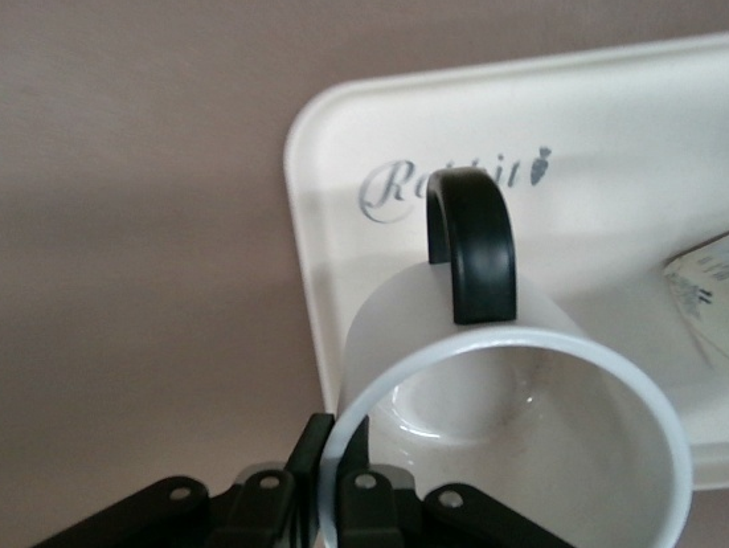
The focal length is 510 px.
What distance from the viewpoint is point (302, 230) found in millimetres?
235

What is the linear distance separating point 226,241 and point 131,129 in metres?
0.07

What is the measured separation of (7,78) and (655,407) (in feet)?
0.91

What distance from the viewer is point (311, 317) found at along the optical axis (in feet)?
0.81

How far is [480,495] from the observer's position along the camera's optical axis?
113 mm

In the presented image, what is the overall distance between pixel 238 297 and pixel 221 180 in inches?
2.26

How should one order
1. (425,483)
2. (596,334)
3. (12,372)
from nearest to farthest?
(425,483), (596,334), (12,372)

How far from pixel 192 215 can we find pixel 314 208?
0.06m

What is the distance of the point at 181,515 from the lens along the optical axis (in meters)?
0.10

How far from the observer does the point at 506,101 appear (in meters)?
0.22

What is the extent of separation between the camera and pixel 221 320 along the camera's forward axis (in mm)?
258

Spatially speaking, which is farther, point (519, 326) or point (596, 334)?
point (596, 334)

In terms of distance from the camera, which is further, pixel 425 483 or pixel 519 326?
pixel 425 483

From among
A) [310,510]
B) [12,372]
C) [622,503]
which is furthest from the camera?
[12,372]

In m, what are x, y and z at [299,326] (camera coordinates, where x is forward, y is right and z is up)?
(0.258, -0.032, -0.026)

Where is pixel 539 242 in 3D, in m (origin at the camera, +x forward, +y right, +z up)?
(0.237, 0.081, 0.014)

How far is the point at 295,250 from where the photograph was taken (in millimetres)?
246

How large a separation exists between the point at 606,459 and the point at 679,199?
0.13 m

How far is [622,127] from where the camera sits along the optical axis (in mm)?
220

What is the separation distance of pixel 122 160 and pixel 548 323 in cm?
20.2

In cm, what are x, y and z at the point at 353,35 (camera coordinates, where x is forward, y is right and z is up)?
(21.6, -0.4, 10.1)

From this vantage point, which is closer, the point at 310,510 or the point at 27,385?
the point at 310,510

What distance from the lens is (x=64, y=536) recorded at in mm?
99
